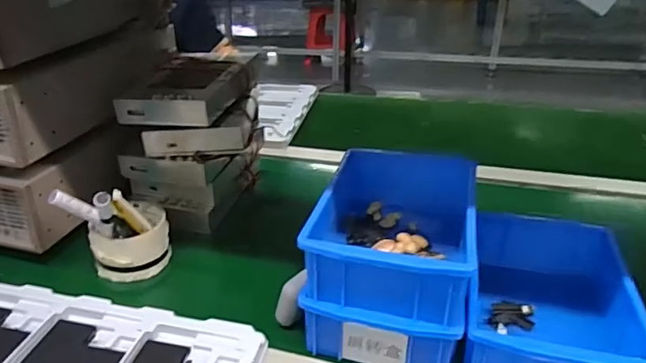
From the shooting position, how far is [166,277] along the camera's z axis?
1.992 ft

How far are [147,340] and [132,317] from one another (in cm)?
3.4

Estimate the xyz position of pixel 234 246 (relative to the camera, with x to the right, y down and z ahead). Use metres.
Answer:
(-0.117, 0.084, 0.674)

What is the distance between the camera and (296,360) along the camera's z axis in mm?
476

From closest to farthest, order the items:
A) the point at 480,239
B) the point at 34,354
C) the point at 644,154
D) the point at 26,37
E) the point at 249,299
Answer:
the point at 34,354 < the point at 26,37 < the point at 480,239 < the point at 249,299 < the point at 644,154

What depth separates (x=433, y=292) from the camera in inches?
16.24

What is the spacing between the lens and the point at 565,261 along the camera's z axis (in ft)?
1.890

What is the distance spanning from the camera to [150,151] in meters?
0.625

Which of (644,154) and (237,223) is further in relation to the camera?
(644,154)

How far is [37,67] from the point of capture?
54.6 centimetres

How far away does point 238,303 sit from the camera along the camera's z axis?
2.183 ft

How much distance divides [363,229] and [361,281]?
0.116 metres

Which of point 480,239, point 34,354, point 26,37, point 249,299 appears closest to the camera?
point 34,354

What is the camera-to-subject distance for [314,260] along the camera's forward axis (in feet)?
1.405

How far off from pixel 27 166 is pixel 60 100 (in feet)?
0.276

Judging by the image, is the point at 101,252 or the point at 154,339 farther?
the point at 101,252

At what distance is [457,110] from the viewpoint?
984 millimetres

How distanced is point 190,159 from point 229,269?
149mm

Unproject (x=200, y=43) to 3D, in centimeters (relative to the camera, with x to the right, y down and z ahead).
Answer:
(-33.6, -37.2, 140.6)

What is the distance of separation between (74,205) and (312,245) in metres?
0.262

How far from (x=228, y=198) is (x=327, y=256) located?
13.10 inches

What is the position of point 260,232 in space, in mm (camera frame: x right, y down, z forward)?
(-86, 68, 702)
